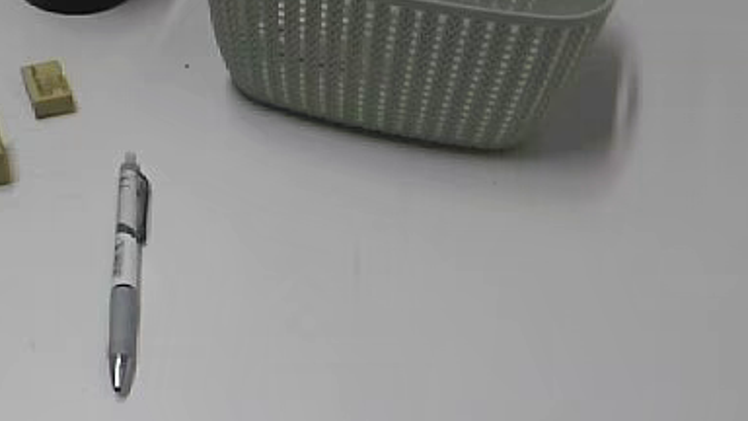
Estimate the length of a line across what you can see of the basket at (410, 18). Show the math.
Real size ≈ 18.8 cm
Edges: (213, 24), (600, 24)
Size in pixels = 600 - 213 = 387 px
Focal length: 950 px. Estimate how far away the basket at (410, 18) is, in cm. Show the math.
Distance = focal length * real size / size in pixels = 950 * 18.8 / 387 = 46.1 cm
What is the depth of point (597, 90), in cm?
53.7
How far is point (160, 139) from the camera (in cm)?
50.4
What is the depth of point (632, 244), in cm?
46.3
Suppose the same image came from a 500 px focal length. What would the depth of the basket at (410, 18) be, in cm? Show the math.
Distance = focal length * real size / size in pixels = 500 * 18.8 / 387 = 24.3 cm
